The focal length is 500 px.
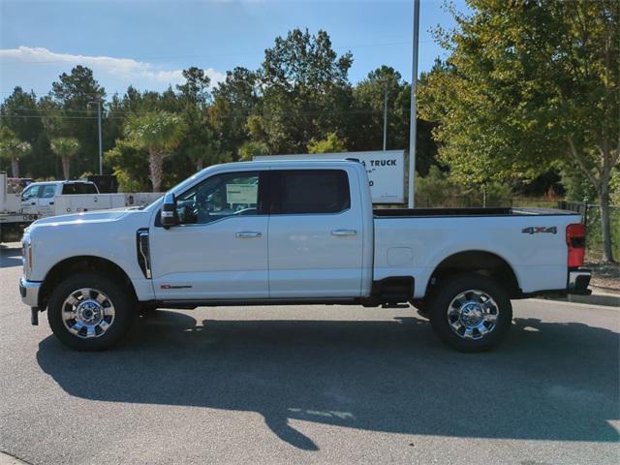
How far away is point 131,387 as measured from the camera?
4.59 meters

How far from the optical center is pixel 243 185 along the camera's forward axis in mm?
5570

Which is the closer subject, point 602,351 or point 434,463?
point 434,463

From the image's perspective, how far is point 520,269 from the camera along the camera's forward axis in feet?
18.1

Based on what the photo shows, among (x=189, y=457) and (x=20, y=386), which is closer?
(x=189, y=457)

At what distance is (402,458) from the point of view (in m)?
3.40

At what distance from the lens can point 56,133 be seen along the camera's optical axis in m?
64.7

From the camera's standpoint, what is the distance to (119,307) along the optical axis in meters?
5.43

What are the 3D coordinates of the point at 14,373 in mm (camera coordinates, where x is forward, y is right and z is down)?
(4918, -2907, 1385)

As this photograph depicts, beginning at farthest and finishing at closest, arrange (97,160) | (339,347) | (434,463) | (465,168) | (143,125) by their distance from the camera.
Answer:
(97,160), (143,125), (465,168), (339,347), (434,463)

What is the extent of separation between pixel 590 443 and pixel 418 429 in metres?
1.23

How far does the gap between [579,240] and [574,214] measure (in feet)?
0.96

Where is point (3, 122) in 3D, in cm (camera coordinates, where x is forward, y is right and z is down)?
(6794, -4161, -1492)

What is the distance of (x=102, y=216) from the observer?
18.0ft

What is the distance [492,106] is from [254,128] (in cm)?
4050

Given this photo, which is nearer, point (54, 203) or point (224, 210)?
point (224, 210)

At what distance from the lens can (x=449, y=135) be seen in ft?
40.1

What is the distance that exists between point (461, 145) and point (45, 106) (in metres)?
72.5

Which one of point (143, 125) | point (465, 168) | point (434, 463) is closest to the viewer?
point (434, 463)

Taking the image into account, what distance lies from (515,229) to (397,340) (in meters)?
1.89

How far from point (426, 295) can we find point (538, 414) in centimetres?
190

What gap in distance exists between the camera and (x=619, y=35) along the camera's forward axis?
32.1ft

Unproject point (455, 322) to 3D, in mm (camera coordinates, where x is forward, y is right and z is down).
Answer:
(5543, 1614, 992)
